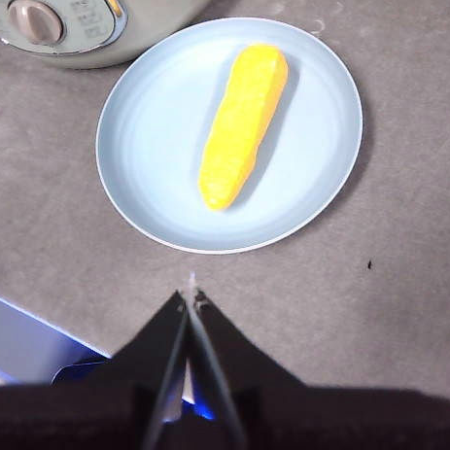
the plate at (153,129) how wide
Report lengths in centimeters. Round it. Approx. 20 centimeters
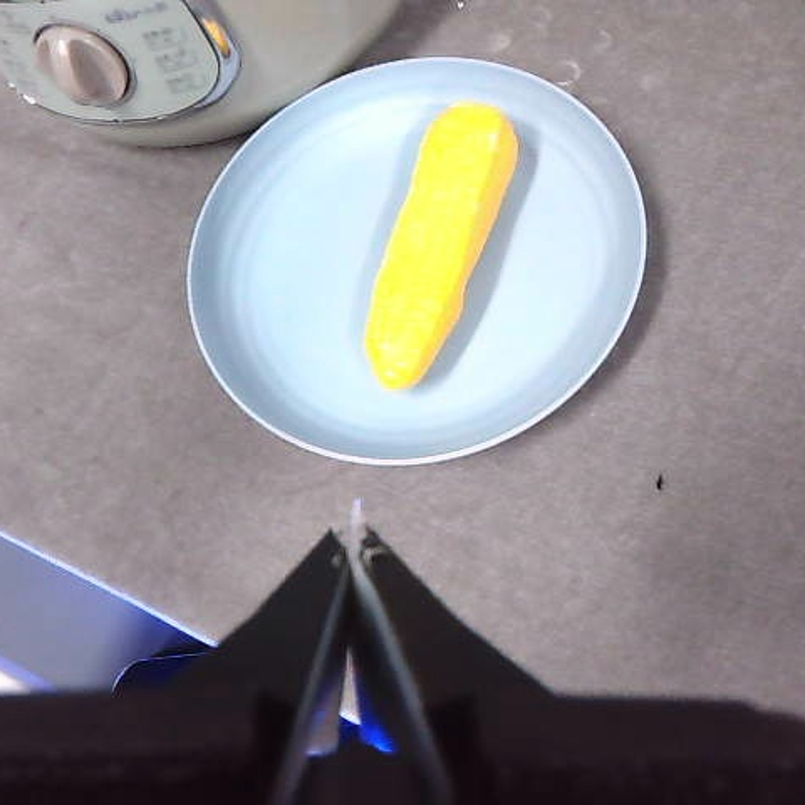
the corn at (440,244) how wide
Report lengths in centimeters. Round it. Approx. 4 centimeters
